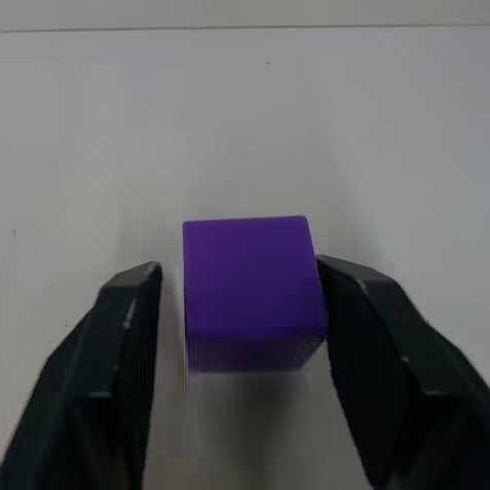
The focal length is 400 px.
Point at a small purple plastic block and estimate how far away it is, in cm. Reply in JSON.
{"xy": [255, 313], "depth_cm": 8.1}
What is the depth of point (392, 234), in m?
0.121
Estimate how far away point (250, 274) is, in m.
0.086
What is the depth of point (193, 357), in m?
0.089
